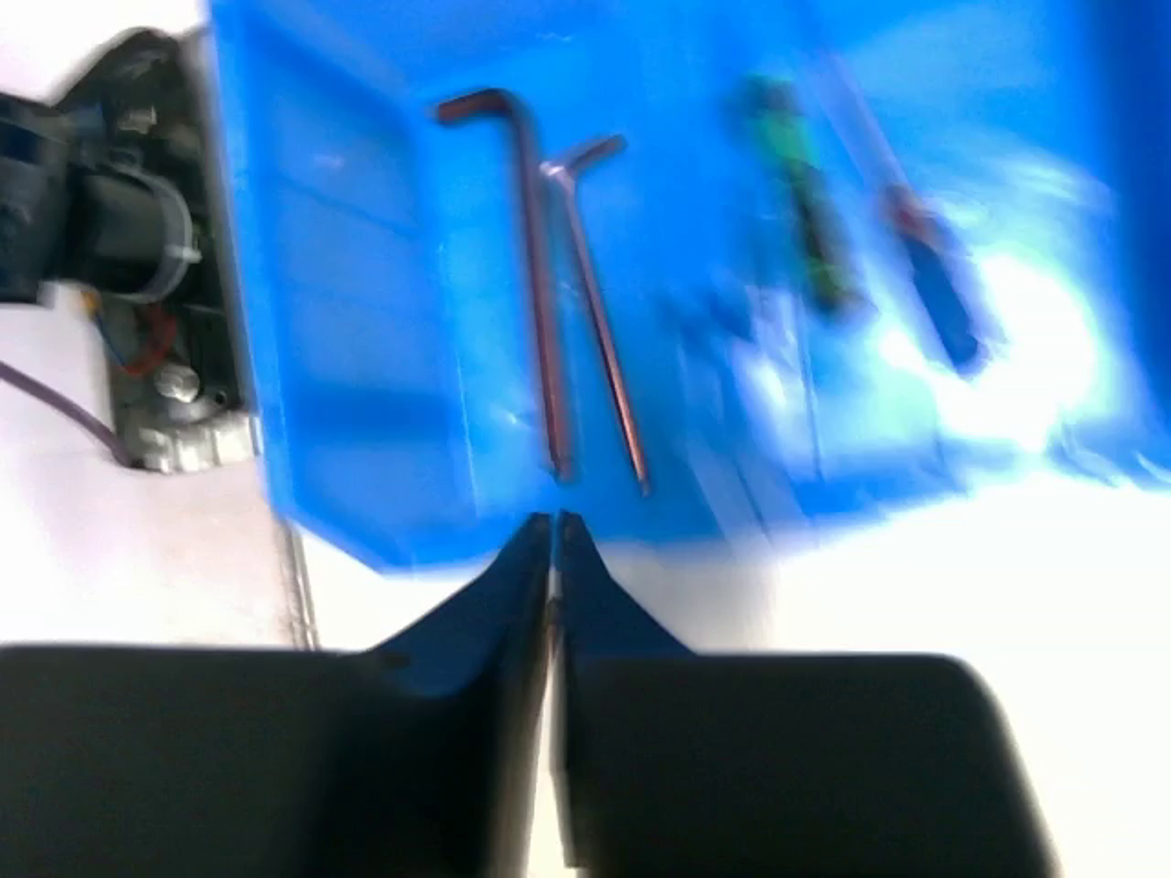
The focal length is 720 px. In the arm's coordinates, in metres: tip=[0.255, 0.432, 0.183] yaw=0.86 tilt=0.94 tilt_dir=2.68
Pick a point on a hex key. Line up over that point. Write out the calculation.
Hex key: at (489, 101)
Spot straight below the gripper: (693, 495)
Error right in the picture ~ -0.093 m
Error up in the picture ~ 0.179 m
Picture right, in the arm's axes = (cos(yaw), sin(yaw)) = (cos(0.86), sin(0.86)) = (0.652, 0.758)
Picture up, in the arm's axes = (-sin(yaw), cos(yaw)) = (-0.758, 0.652)
Move = error right * picture right + error up * picture up = -0.093 * (0.652, 0.758) + 0.179 * (-0.758, 0.652) = (-0.196, 0.046) m
Goal = tip + move = (0.255, 0.432) + (-0.196, 0.046) = (0.059, 0.478) m
Length of the move = sqrt((-0.196)**2 + 0.046**2) = 0.201 m
Lined up already (within 0.02 m)? 0.201 >= 0.02, so no
